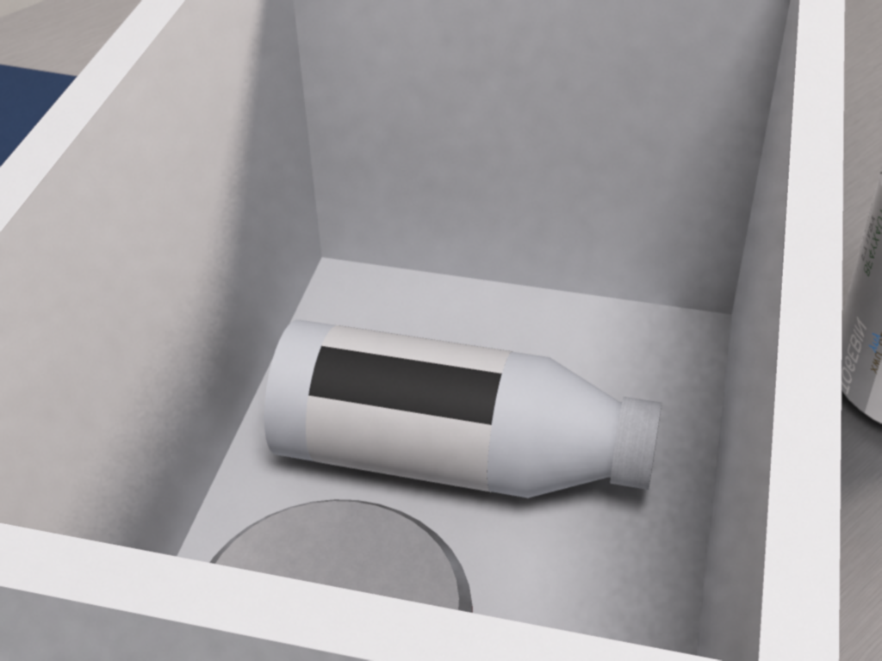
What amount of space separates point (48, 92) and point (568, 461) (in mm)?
333

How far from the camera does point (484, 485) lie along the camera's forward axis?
16.64 inches

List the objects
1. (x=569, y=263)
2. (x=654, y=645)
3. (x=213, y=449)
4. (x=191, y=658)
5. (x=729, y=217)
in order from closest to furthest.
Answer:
1. (x=191, y=658)
2. (x=654, y=645)
3. (x=213, y=449)
4. (x=729, y=217)
5. (x=569, y=263)

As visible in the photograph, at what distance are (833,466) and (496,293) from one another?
11.72 inches

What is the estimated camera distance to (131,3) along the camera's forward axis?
71.8cm

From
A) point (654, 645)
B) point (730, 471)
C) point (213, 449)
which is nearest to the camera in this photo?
point (730, 471)

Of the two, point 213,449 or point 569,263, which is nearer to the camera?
point 213,449

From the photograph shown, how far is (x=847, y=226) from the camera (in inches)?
21.79

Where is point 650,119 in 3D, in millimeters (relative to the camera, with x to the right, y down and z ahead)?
(77, -77, 456)

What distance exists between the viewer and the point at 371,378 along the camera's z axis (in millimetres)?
419

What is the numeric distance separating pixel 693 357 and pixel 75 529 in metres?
0.251

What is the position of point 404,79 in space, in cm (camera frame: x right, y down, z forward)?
(-1.4, -9.5, 46.9)

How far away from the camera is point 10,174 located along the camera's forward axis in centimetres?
30.3

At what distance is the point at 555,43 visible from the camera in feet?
1.457

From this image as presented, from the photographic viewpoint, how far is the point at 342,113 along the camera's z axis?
0.486 m

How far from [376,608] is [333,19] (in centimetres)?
29.9

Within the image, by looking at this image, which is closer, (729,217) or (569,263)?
(729,217)

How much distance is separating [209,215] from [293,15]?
0.096 m

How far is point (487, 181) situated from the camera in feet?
1.614

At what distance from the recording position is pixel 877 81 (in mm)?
641

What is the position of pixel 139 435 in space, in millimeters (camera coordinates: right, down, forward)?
(-92, 32, 379)

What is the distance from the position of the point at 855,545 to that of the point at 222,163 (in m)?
0.250

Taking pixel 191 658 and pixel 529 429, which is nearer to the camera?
pixel 191 658
